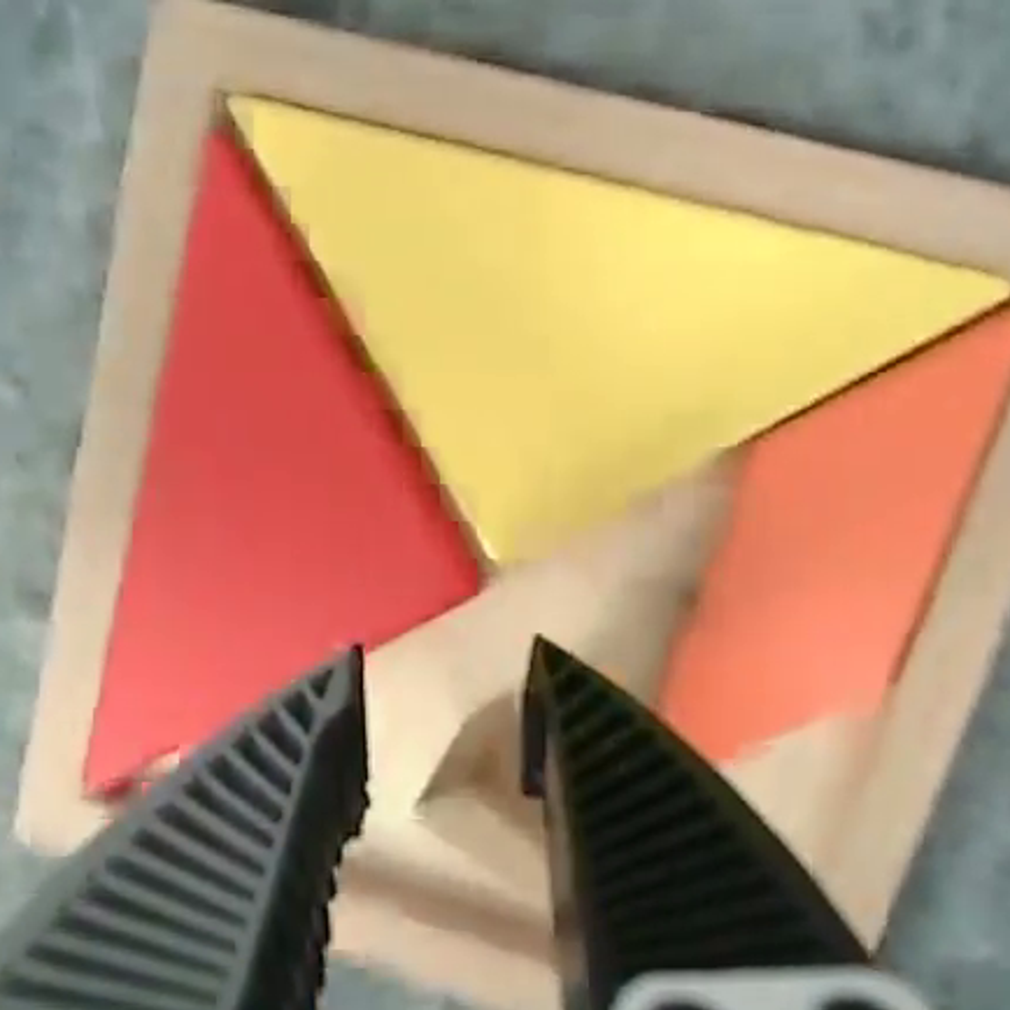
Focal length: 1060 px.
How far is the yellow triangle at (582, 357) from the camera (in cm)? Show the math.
Real span ≈ 4.5 cm
Edge pixels: (535, 555), (624, 187)
Span in the image = √((624 − 535)² + (555 − 187)²) = 379 px
Distance from the camera = focal length × real span ÷ span in the image = 1060 × 4.5 ÷ 379 = 12.6 cm
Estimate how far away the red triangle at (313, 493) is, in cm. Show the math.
Real span ≈ 4.1 cm
Edge pixels: (145, 461), (449, 519)
Span in the image = √((449 − 145)² + (519 − 461)²) = 309 px
Distance from the camera = focal length × real span ÷ span in the image = 1060 × 4.1 ÷ 309 = 14.1 cm
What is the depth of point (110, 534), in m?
0.142
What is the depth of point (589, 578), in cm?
13.3
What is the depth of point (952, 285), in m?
0.119
